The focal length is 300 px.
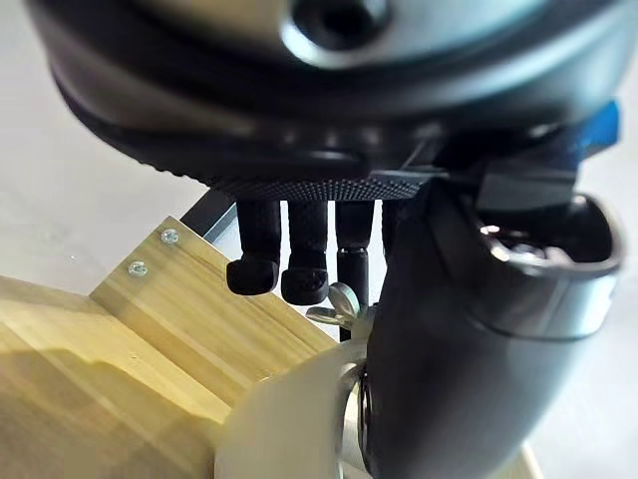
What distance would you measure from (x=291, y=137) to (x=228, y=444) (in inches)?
4.63

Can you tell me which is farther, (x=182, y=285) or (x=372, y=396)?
(x=182, y=285)

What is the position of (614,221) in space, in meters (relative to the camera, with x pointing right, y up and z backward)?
(0.046, 0.005, -0.048)

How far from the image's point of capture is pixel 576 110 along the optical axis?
0.04m

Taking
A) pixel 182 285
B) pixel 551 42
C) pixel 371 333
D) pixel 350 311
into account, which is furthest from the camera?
pixel 182 285

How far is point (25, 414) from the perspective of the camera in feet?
0.29

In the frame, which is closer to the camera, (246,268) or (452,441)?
(452,441)

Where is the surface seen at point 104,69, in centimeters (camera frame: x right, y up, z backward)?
(-3.4, 2.8, -4.4)

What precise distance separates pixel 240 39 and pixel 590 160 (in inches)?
18.76

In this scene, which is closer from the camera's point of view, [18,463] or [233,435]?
[18,463]

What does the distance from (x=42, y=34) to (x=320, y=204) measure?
9.3cm

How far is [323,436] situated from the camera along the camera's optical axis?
0.07 m

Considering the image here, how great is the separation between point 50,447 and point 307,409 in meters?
0.08

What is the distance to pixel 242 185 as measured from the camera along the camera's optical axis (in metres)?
0.07

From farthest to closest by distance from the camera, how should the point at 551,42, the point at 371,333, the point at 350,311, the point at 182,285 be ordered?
the point at 182,285 > the point at 350,311 > the point at 371,333 > the point at 551,42

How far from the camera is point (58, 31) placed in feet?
0.13

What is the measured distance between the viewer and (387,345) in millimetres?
60

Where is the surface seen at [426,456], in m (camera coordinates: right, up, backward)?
(0.019, -0.041, -0.061)

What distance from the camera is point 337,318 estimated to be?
0.12 metres

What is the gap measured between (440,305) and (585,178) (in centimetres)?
43.9

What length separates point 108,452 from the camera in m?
0.10

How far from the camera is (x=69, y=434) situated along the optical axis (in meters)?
0.09

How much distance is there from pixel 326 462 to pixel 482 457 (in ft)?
0.10
